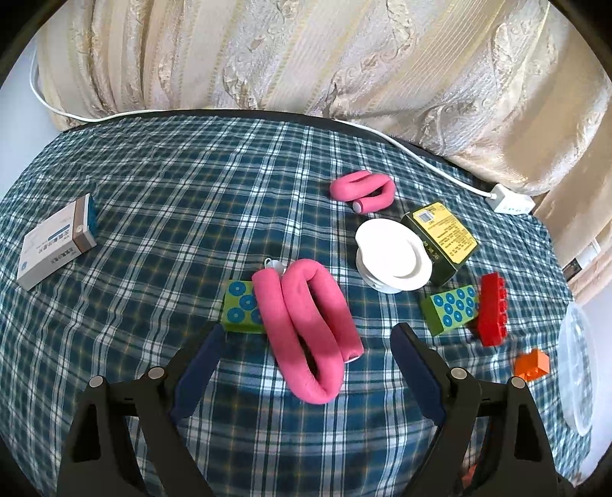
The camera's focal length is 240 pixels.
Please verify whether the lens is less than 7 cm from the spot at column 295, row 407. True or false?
False
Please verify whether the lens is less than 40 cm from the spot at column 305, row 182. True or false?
True
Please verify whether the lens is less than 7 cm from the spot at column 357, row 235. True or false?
False
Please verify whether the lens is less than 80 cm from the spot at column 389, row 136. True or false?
True
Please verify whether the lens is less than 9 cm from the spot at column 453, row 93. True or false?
False
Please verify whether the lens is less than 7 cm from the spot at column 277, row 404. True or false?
False
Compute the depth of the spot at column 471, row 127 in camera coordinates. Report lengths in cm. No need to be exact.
Roughly 25 cm
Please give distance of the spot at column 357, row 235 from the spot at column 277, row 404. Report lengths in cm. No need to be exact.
Roughly 12 cm
